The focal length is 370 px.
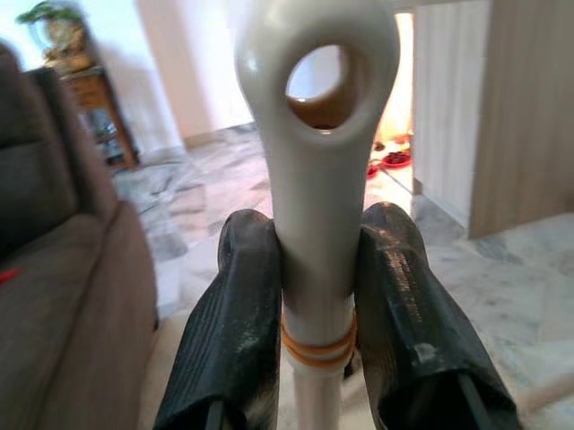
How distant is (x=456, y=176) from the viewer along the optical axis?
124.4 cm

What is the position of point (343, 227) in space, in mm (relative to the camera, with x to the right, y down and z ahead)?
(11, 3, 78)

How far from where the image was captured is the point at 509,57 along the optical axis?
3.080 feet

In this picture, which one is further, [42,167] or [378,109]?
[42,167]

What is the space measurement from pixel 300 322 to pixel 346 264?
0.076 feet

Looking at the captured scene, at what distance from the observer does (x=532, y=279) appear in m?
1.054

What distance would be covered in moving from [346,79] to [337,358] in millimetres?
78

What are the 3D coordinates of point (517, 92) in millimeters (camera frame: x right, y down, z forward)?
(626, -333, 1000)

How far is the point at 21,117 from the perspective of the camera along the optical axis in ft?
2.508

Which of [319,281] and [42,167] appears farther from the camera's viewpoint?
[42,167]

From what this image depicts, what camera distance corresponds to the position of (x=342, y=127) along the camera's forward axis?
6.5cm

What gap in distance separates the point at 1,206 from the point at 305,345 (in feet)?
2.916

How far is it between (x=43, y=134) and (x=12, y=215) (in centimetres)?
18.3

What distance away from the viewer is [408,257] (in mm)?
72

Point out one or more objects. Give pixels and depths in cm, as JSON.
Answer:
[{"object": "dustpan handle", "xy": [316, 180], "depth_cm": 6.9}]

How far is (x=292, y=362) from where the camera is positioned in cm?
11.1

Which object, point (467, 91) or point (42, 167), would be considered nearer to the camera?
point (42, 167)

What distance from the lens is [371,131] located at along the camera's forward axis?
6.8 cm
